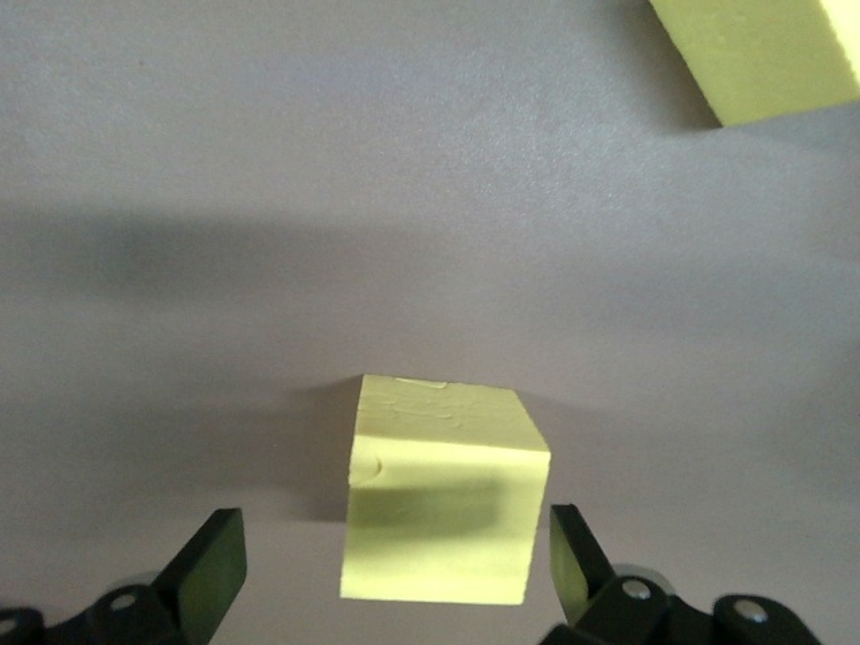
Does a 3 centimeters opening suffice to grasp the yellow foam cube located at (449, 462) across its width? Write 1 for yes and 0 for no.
0
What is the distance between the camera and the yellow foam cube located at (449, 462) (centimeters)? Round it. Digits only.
16
